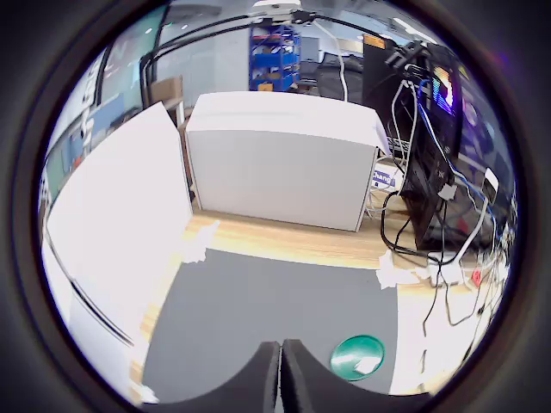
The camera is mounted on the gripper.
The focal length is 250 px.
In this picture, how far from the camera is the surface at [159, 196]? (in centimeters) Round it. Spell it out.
thirty-eight centimetres
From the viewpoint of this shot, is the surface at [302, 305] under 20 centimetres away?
no
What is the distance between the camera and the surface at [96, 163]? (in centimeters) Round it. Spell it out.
twenty-one centimetres
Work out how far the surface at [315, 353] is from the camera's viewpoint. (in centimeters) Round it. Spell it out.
twenty-nine centimetres
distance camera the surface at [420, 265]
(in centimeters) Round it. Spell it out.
thirty-nine centimetres
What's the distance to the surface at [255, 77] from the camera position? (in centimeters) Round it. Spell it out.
three hundred eighty-two centimetres
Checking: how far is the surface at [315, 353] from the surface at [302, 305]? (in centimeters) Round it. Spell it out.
nine centimetres
